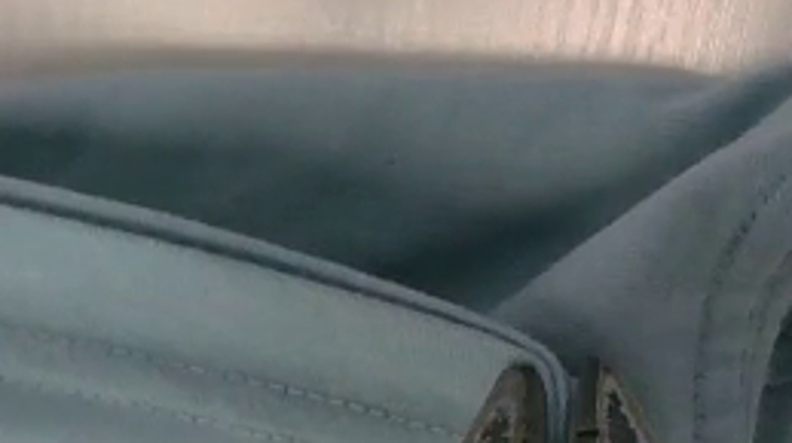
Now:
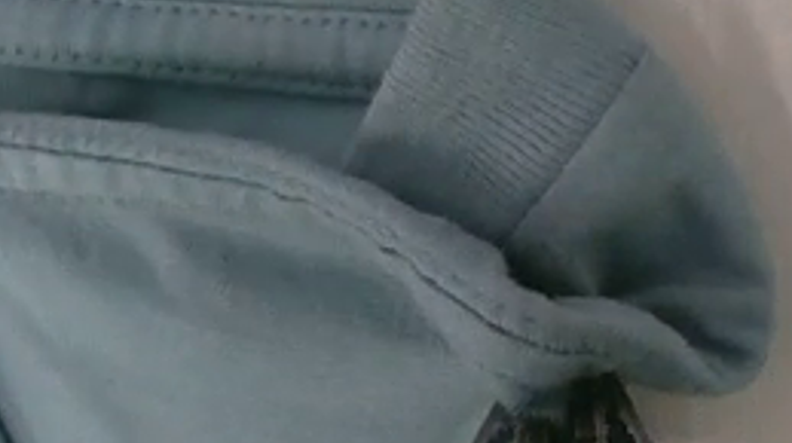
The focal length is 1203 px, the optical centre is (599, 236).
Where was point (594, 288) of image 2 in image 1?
moved
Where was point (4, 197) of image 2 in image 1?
out of view
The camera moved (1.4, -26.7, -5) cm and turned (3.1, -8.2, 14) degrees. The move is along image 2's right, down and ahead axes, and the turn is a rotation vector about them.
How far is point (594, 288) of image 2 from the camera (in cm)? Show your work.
Match in image 1: it moved, so can't triangulate
Estimated depth ≈ 14.1 cm
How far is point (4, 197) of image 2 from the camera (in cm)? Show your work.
Match in image 1: out of view, so can't triangulate
Estimated depth ≈ 15.5 cm
